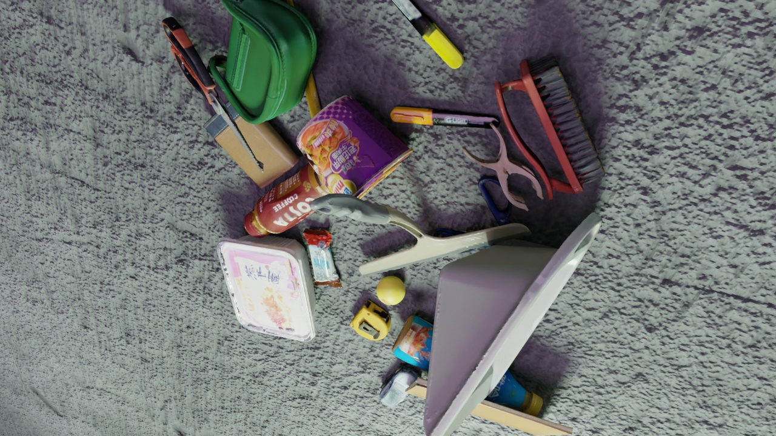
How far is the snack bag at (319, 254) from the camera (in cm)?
79.8
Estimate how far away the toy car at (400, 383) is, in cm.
88.6
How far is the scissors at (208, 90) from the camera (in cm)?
67.3
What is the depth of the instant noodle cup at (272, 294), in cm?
83.6
